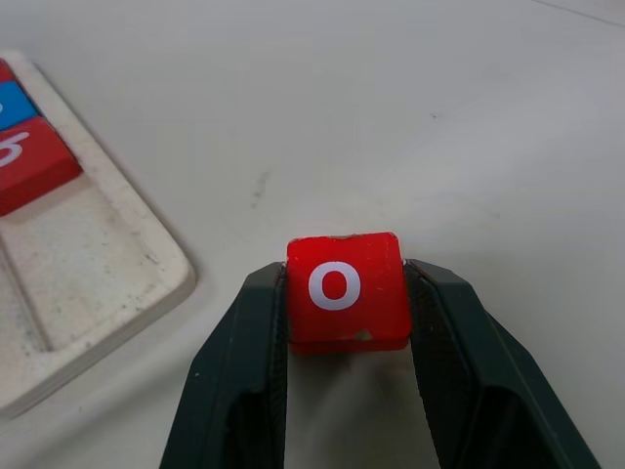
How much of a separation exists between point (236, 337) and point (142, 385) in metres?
0.046

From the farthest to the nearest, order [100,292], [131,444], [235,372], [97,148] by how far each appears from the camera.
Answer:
[97,148] > [100,292] > [131,444] > [235,372]

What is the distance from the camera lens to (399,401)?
0.091 m

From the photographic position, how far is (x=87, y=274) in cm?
11.3

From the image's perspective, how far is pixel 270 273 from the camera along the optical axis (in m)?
0.091

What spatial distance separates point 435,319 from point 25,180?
0.436 ft

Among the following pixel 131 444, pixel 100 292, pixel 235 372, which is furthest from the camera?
pixel 100 292

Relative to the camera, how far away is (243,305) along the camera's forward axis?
0.246ft

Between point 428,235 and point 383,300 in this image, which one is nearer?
point 383,300

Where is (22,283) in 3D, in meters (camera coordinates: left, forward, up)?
(0.084, 0.112, -0.015)

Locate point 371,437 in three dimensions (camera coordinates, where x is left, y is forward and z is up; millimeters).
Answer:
(-14, 86, -45)

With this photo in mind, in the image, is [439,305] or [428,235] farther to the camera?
[428,235]

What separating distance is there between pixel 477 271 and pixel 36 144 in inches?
6.01

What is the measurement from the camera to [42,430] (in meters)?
0.091

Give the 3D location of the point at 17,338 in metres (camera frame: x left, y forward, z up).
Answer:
(0.078, 0.102, -0.028)

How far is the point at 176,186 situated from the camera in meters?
0.133

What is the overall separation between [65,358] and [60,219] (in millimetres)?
50

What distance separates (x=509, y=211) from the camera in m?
0.118

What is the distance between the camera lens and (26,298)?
4.29 inches

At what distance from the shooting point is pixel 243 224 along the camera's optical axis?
0.401ft

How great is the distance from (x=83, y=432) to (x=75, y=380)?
0.013m

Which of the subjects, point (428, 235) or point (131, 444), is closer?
point (131, 444)
